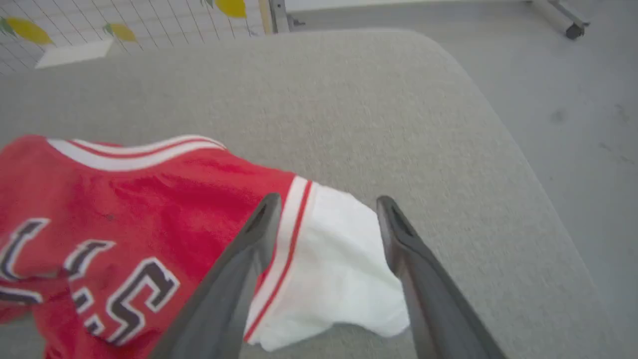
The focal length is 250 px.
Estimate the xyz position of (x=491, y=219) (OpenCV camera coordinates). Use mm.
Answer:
(156, 37, 218)

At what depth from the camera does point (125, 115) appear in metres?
0.25

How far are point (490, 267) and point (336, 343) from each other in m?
0.14

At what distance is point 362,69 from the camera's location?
1.017 feet

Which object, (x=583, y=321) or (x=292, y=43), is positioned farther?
(x=292, y=43)

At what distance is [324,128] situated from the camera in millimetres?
250

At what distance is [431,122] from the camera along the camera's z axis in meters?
0.27

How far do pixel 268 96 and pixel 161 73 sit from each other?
0.15 m

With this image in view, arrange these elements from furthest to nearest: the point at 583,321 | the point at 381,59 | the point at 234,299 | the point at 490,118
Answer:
the point at 381,59 > the point at 490,118 > the point at 583,321 > the point at 234,299

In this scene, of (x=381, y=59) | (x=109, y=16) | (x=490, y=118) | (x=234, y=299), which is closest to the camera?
(x=234, y=299)

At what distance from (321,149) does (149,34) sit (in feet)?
2.62

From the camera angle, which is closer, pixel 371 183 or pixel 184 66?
pixel 371 183

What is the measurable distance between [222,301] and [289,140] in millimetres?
190

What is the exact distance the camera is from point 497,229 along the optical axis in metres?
0.21

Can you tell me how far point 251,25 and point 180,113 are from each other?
24.14 inches

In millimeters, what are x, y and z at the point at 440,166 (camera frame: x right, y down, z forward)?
(120, -11, 241)

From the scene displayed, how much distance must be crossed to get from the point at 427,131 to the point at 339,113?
0.10m

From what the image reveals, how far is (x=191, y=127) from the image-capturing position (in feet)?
0.80

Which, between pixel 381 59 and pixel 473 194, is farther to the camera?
pixel 381 59

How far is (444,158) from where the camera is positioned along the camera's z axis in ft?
0.81

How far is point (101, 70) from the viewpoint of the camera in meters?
0.31

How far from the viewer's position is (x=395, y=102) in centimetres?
28.1

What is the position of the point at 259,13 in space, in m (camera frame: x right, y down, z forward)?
(-0.171, -0.479, 0.701)
